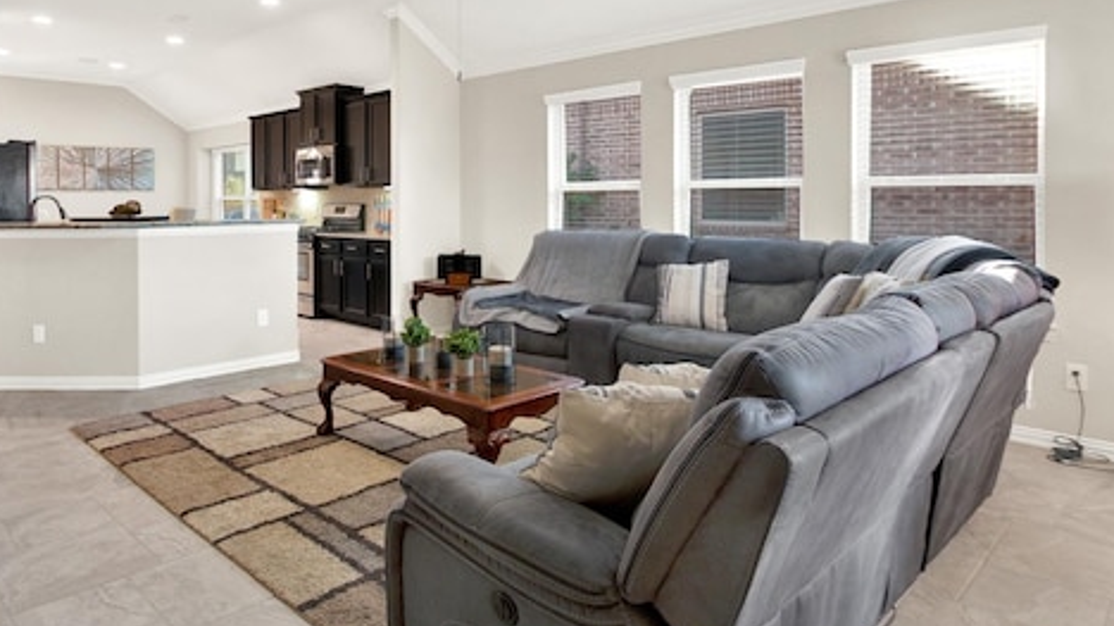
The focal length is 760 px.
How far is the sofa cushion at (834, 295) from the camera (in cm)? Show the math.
Edge pixels: (800, 322), (861, 278)
Physical span: about 36.1 cm
Span in the image = sqrt((861 - 800)^2 + (322 - 278)^2) = 75 px
Depth = focal length * physical span / span in the image = 760 * 36.1 / 75 = 365.8 cm
